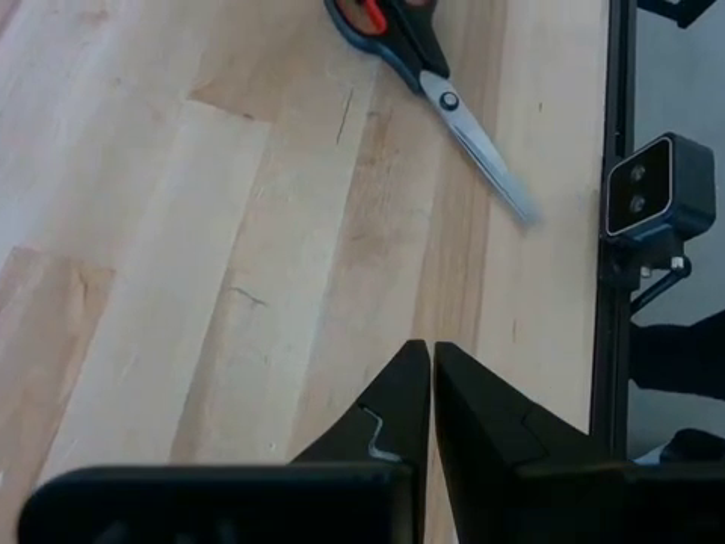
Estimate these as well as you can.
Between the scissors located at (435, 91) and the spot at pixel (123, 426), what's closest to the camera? the spot at pixel (123, 426)
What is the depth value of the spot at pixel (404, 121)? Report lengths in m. 0.266m
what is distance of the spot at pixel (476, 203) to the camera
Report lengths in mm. 259mm
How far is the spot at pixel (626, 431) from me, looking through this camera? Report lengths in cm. 23.6cm
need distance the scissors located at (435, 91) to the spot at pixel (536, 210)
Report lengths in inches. 3.4in
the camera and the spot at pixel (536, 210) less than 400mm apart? yes
